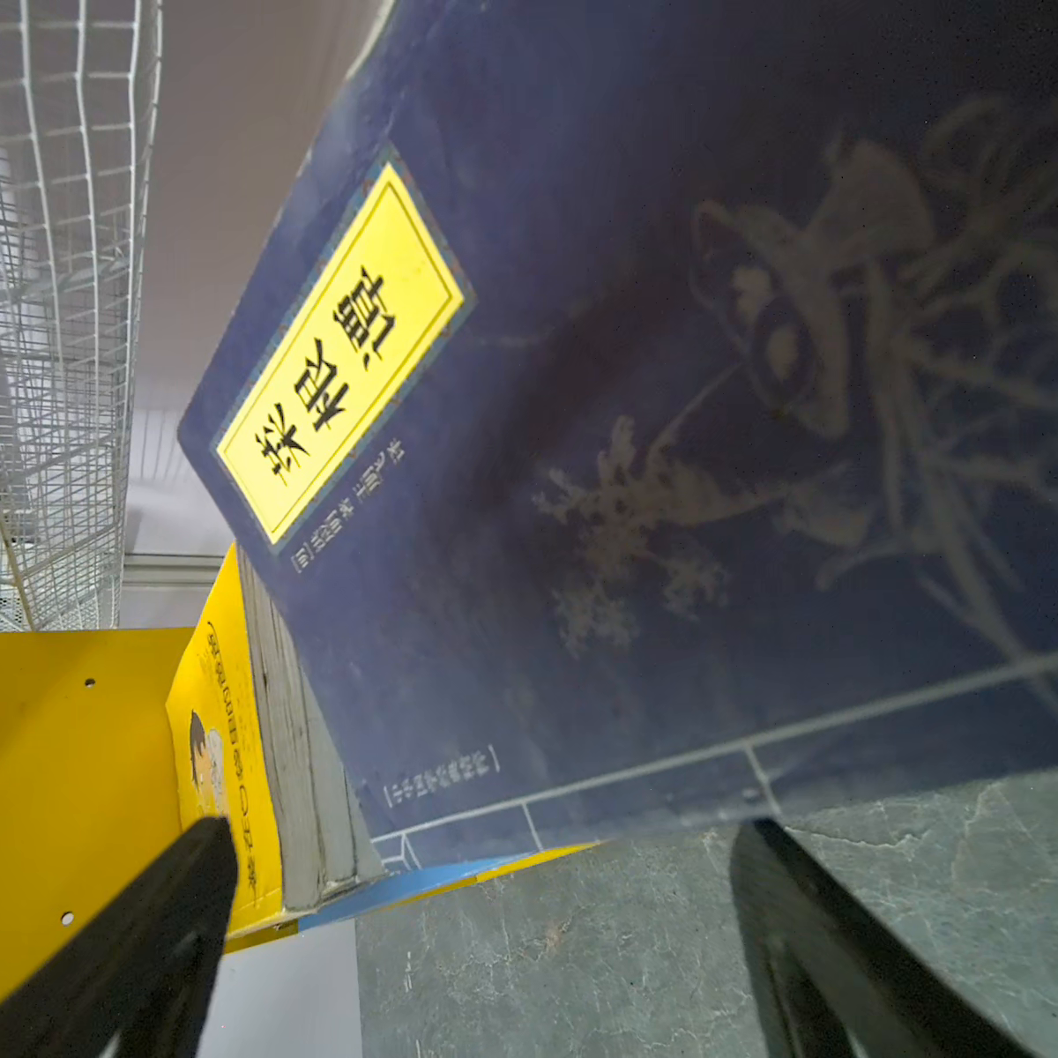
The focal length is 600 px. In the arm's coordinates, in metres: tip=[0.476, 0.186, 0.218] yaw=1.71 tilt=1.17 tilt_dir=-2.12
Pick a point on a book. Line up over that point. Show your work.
Book: at (746, 435)
Spot straight below the gripper: (567, 827)
Gap right in the image ≈ 0.041 m
Gap up in the image ≈ 0.056 m
Image right, in the arm's axes = (cos(yaw), sin(yaw)) = (cos(1.71), sin(1.71)) = (-0.139, 0.990)
Image up, in the arm's axes = (-sin(yaw), cos(yaw)) = (-0.990, -0.139)
Move = gap right × image right + gap up × image up = 0.041 × (-0.139, 0.990) + 0.056 × (-0.990, -0.139) = (-0.061, 0.033) m
New position = tip + move = (0.476, 0.186) + (-0.061, 0.033) = (0.415, 0.219) m
Length of the move = √((-0.061)² + 0.033²) = 0.069 m
Lined up before the move (within 0.02 m)? 0.069 ≥ 0.02, so no
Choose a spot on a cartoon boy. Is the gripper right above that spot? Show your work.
Cartoon boy: at (204, 740)
Spot straight below the gripper: (567, 827)
Gap right in the image ≈ -0.303 m
Gap up in the image ≈ -0.033 m (measured parallel to the ground, though from here the point appears above the landing spot)
Image right, in the arm's axes = (cos(yaw), sin(yaw)) = (cos(1.71), sin(1.71)) = (-0.139, 0.990)
Image up, in the arm's axes = (-sin(yaw), cos(yaw)) = (-0.990, -0.139)
Move = gap right × image right + gap up × image up = -0.303 × (-0.139, 0.990) + (-0.033) × (-0.990, -0.139) = (0.075, -0.295) m
New position = tip + move = (0.476, 0.186) + (0.075, -0.295) = (0.551, -0.109) m
Length of the move = √(0.075² + (-0.295)²) = 0.304 m
Lined up (within 0.02 m)? 0.304 ≥ 0.02, so no
